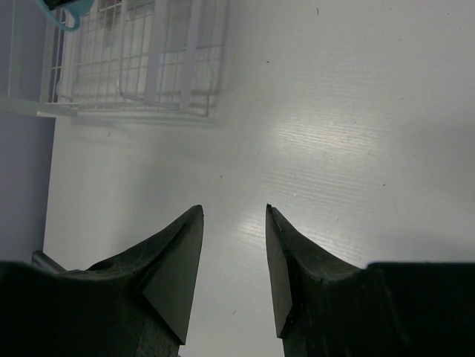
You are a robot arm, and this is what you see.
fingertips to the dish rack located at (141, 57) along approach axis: 0.390 m
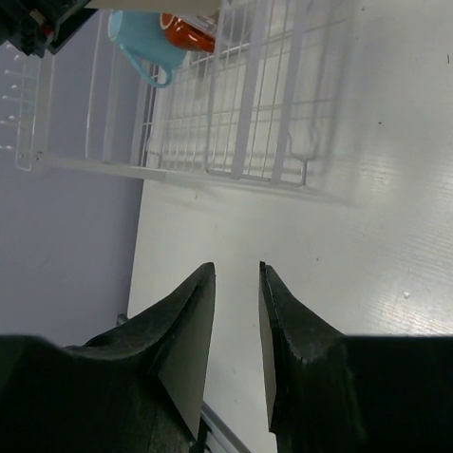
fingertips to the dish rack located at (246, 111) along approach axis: 0.248 m
